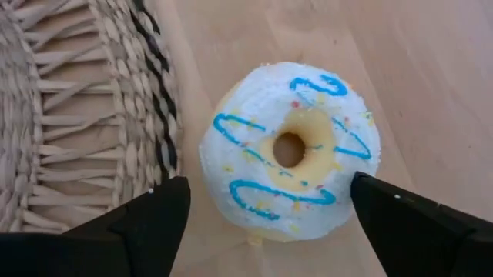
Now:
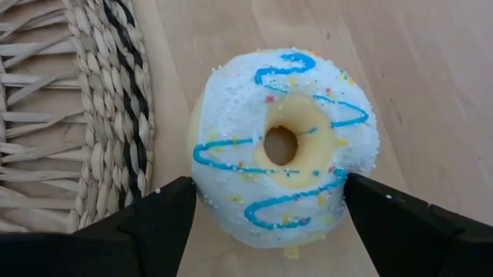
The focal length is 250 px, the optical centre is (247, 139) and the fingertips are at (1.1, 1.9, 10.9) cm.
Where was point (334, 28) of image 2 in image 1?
[340, 34]
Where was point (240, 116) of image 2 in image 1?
[266, 107]
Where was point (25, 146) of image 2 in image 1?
[63, 148]
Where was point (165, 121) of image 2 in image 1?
[191, 121]
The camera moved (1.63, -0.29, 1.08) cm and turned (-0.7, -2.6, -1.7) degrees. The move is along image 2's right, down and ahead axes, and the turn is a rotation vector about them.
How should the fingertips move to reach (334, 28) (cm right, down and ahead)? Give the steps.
Match in image 1: (340, 34)
Lens distortion: small
Without the rotation = (340, 34) rotated by (0.7, 2.6, 1.7) degrees = (357, 31)
Disparity in x = 357 − 334 = 23 px
Pixels from centre = 357 − 247 = 110 px
Depth = (focal length × move right − pixels from centre × move ahead) / disparity = (250 × 1.63 − 110 × 1.08) / 23 = (407.5 − 118.8) / 23 = 288.7 / 23 = 12.6 cm
Right of the camera = (x − centre x) × depth / focal length = (334 − 247) × 12.6 / 250 = 4.4 cm
Down from the camera = (y − centre y) × depth / focal length = (28 − 139) × 12.6 / 250 = -5.6 cm
From the fingertips = (right, down, depth) − fingertips = (4.4, -5.6, 12.6) − (1.1, 1.9, 10.9) = (3.3, -7.5, 1.7) cm
Between the fingers? no
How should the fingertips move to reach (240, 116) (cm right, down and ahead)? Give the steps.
Match in image 1: (266, 107)
Lens distortion: small
Without the rotation = (266, 107) rotated by (0.7, 2.6, 1.7) degrees = (278, 104)
Disparity in x = 278 − 240 = 38 px
Pixels from centre = 278 − 247 = 31 px
Depth = (focal length × move right − pixels from centre × move ahead) / disparity = (250 × 1.63 − 31 × 1.08) / 38 = (407.5 − 33.48) / 38 = 374.02 / 38 = 9.8 cm
Right of the camera = (x − centre x) × depth / focal length = (240 − 247) × 9.8 / 250 = -0.3 cm
Down from the camera = (y − centre y) × depth / focal length = (116 − 139) × 9.8 / 250 = -0.9 cm
From the fingertips = (right, down, depth) − fingertips = (-0.3, -0.9, 9.8) − (1.1, 1.9, 10.9) = (-1.4, -2.8, -1.1) cm
Between the fingers? no
